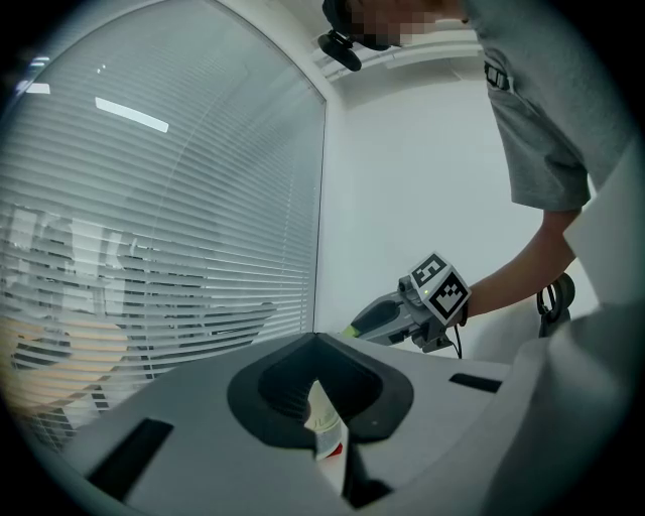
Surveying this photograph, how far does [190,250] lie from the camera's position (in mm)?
284

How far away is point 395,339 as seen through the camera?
0.712ft

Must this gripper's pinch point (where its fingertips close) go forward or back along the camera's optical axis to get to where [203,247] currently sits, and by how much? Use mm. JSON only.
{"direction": "forward", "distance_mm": 199}

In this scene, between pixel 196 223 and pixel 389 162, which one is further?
pixel 389 162

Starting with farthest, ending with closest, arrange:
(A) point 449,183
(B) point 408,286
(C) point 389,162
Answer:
(C) point 389,162, (A) point 449,183, (B) point 408,286

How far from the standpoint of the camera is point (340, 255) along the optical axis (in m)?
0.710

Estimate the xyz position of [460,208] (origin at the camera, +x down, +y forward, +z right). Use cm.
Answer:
(-20.9, 50.2, 58.7)

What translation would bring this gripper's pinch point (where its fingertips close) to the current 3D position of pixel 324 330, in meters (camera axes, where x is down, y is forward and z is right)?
(0.282, 0.547, 0.000)

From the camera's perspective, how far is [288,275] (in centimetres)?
54.6

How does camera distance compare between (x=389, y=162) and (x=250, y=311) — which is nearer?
(x=250, y=311)

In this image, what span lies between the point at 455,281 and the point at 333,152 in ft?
2.793

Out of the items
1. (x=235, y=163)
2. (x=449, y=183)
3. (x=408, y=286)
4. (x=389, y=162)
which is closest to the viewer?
(x=408, y=286)

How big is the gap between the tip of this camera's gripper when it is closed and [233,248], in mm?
371

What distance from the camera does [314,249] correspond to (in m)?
0.681

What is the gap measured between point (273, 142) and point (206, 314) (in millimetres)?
601

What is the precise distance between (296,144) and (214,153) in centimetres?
39.5

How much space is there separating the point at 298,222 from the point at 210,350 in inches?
20.35

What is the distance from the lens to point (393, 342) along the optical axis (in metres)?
0.217

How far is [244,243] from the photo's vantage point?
1.324 ft

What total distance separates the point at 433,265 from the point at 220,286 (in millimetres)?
457

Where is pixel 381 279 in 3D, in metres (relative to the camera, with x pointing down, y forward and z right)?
(0.097, 0.624, 0.254)

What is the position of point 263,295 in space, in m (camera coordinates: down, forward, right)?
(0.122, 0.452, -0.184)

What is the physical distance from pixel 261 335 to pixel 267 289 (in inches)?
5.78

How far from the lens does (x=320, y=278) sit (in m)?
0.688

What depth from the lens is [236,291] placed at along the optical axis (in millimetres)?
379

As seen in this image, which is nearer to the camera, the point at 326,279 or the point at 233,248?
the point at 233,248

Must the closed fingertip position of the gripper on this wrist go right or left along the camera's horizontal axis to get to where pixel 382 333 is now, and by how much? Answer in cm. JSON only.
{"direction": "right", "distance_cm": 8.8}
